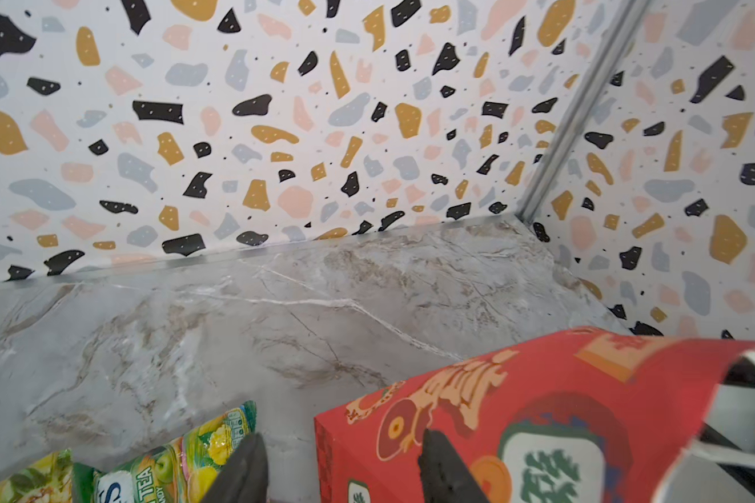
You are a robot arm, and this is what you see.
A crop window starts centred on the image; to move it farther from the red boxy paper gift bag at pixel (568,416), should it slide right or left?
left
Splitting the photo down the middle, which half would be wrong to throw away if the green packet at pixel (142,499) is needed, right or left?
left
